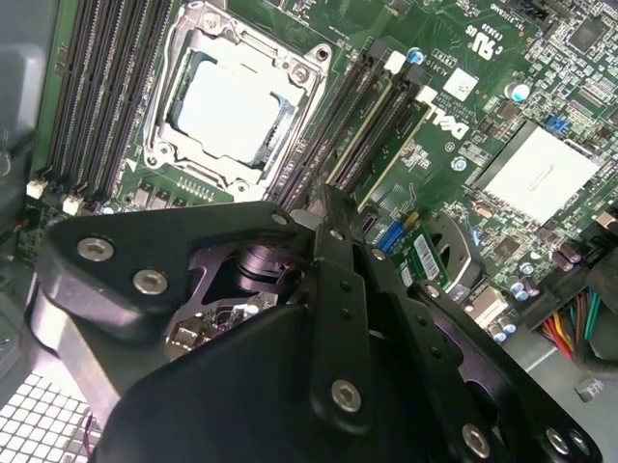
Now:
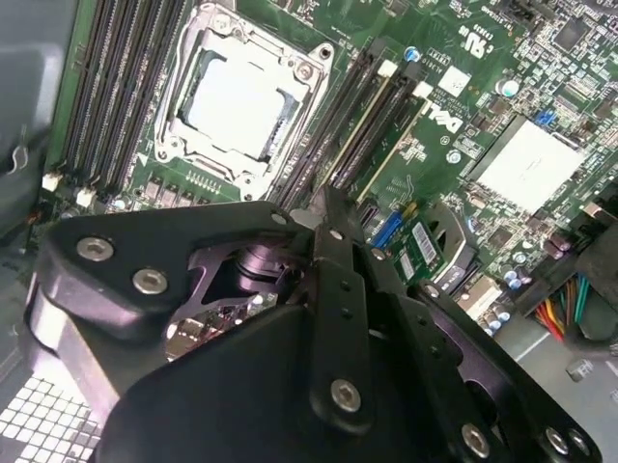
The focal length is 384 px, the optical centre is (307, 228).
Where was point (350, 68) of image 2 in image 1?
[348, 71]
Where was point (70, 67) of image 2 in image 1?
[53, 68]
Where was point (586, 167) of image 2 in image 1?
[600, 175]
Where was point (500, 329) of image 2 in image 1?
[505, 341]
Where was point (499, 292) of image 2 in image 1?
[505, 305]
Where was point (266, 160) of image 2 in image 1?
[261, 167]
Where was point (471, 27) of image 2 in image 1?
[479, 27]
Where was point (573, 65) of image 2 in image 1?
[588, 67]
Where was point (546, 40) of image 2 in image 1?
[560, 40]
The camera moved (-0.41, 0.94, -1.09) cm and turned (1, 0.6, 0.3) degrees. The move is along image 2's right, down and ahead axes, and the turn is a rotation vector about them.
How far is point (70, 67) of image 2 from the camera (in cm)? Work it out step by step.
Match in image 1: (53, 68)
Lens distortion: small
Corrected for the turn = (53, 68) rotated by (-1, -0.6, -0.3) degrees = (48, 76)
Parallax in x = 48 - 70 = -22 px
Pixels from centre = 48 - 307 = -259 px
Depth = (focal length × move right - pixels from centre × move ahead) / parallax = (384 × (-0.41) - (-259) × (-1.09)) / (-22) = (-157.44 - 282.31) / (-22) = -439.75 / (-22) = 20.0 cm
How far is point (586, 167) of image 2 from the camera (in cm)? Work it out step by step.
Match in image 1: (600, 175)
Lens distortion: small
Corrected for the turn = (600, 175) rotated by (-1, -0.6, -0.3) degrees = (593, 181)
Parallax in y = 181 - 167 = 14 px
Pixels from centre = 181 - 228 = -47 px
Depth = (focal length × move down - pixels from centre × move ahead) / parallax = (384 × 0.94 - (-47) × (-1.09)) / 14 = (360.96 - 51.23) / 14 = 309.73 / 14 = 22.1 cm
